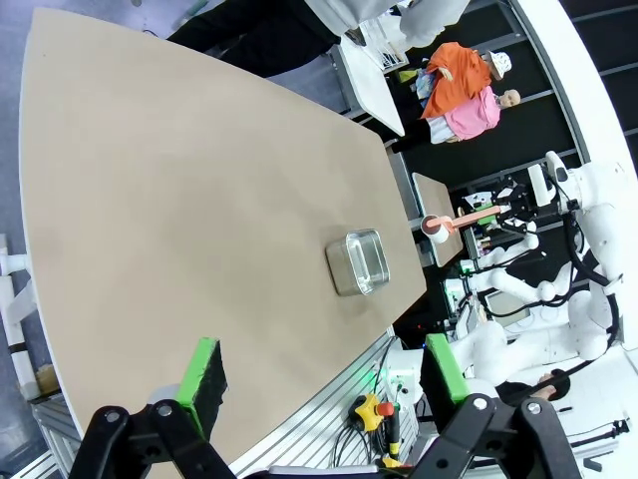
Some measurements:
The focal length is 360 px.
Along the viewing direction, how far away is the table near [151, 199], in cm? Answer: ~39.3 cm.
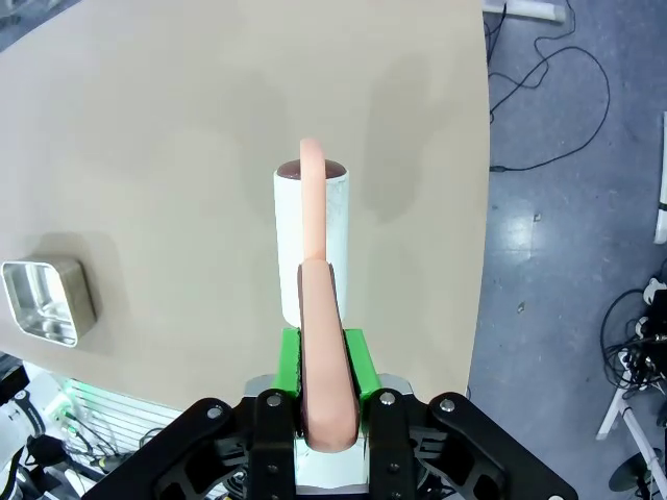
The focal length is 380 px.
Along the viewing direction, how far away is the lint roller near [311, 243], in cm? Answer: ~18.6 cm.
